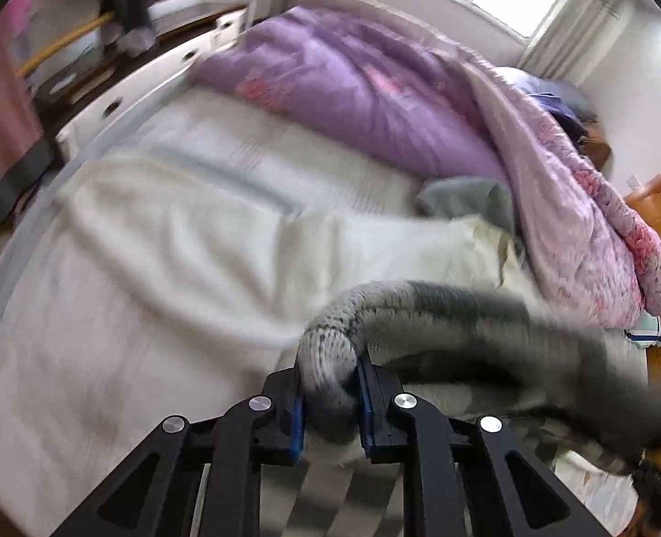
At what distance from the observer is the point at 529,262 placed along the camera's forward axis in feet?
1.565

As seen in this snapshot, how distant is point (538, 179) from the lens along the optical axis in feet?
1.440

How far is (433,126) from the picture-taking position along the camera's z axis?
0.491m

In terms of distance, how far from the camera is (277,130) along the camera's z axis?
0.463 m

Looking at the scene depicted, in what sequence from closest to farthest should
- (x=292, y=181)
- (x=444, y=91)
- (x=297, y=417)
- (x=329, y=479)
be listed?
(x=297, y=417), (x=329, y=479), (x=292, y=181), (x=444, y=91)

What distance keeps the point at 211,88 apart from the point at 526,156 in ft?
2.212

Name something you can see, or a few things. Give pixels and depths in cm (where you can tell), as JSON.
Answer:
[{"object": "bed", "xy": [77, 350]}, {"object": "checked knit sweater", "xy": [446, 313]}, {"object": "heaped purple-and-pink quilt", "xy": [377, 87], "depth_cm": 50.2}, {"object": "small grey cloth", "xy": [465, 197], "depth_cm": 46.8}]

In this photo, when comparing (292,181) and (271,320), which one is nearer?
(271,320)

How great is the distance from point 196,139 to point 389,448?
49.1 cm

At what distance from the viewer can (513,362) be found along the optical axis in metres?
0.146

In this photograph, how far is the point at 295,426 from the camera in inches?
2.84

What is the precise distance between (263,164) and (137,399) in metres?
0.371

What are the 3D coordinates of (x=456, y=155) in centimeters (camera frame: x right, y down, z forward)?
(24.5, -22.1, 47.8)

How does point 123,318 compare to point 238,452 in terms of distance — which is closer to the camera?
point 238,452

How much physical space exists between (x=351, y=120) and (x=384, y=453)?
0.516 m

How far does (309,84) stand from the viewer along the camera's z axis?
44.8 centimetres

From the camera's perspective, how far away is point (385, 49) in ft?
1.847

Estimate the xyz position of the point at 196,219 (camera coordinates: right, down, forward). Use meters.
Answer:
(-0.173, -0.065, 0.332)
